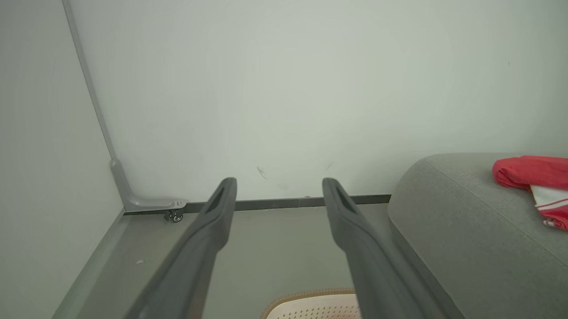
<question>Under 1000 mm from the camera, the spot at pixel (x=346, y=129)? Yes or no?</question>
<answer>Yes</answer>
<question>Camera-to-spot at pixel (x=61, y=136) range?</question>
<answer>Approx. 493 mm</answer>
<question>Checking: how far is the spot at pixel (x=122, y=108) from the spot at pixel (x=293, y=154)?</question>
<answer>Approx. 570 mm</answer>
